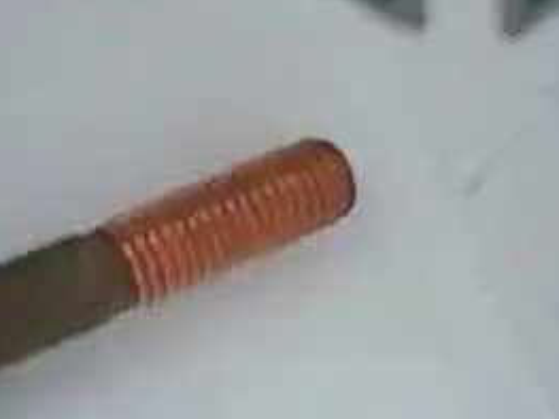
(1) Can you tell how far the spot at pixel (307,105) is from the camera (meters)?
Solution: 0.214 meters
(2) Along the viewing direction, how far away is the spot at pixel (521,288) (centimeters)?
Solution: 21.9 centimeters
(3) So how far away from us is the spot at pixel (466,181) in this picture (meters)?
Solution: 0.215 meters
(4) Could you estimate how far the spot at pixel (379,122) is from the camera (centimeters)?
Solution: 21.3 centimeters
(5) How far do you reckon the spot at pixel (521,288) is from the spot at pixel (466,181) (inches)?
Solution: 1.0 inches
